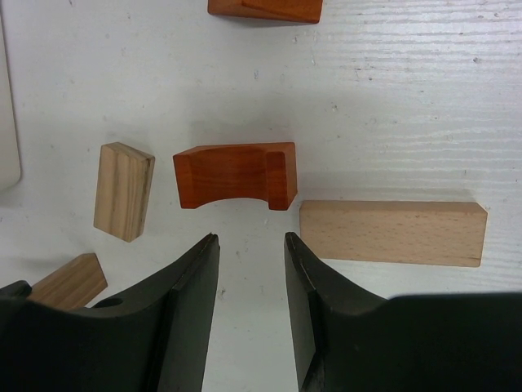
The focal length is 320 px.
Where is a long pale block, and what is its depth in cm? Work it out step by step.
Position in the image: (434, 233)
Opposite edges: (301, 231), (484, 235)
Span in the image = sqrt((484 - 301)^2 + (235 - 231)^2) = 183 px
Physical span ≈ 8.9 cm
Distance = focal length * physical span / span in the image = 320 * 8.9 / 183 = 15.6 cm
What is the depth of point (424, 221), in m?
0.160
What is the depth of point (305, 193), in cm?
18.4
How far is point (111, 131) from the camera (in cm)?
20.5
